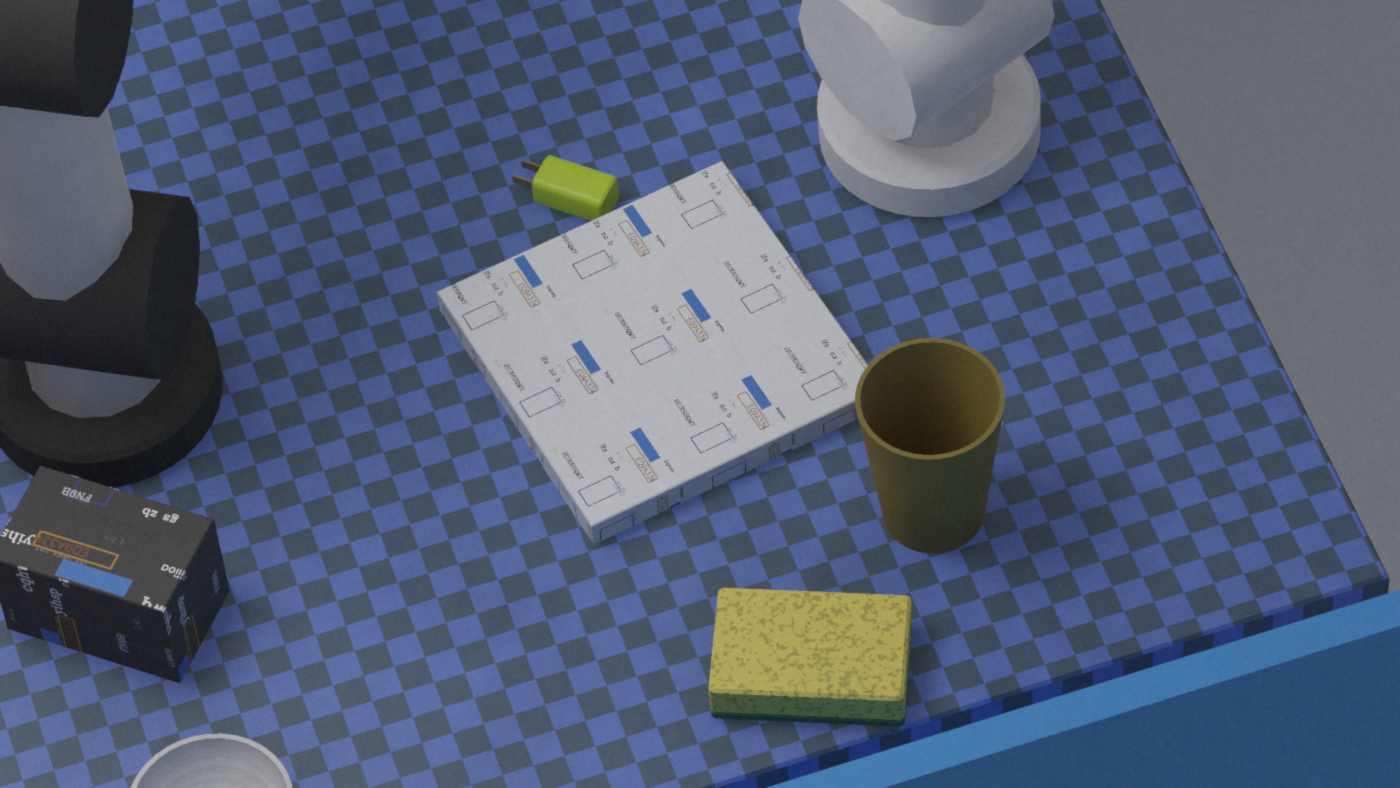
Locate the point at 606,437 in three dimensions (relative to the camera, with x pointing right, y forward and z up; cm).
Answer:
(-5.5, 316.9, -2.5)

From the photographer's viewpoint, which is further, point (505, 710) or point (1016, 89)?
point (1016, 89)

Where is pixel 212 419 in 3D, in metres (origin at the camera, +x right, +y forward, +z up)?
(-0.289, 3.208, -0.015)

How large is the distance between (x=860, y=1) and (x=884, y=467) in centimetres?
29.2

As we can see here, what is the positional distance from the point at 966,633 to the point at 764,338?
0.231 meters

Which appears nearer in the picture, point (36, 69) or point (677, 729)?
point (36, 69)

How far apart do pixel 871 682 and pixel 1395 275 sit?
1.288m

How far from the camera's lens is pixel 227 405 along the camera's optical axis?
3222 millimetres

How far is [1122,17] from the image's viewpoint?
4.397m

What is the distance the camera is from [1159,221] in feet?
10.717

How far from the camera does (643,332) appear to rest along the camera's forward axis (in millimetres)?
3213

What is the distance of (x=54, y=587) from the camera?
3073 millimetres

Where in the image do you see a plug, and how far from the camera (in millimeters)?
[571, 187], 3276 millimeters

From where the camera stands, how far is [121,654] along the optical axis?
310.5cm

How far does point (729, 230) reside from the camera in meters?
3.255

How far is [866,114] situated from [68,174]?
51.2cm

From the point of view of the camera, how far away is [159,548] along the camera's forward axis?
3.072 meters

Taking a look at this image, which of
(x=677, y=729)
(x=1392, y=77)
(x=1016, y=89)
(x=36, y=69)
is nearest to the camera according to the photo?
(x=36, y=69)

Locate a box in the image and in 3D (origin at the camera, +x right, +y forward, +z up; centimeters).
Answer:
(657,351), at (-2.5, 320.4, 2.5)
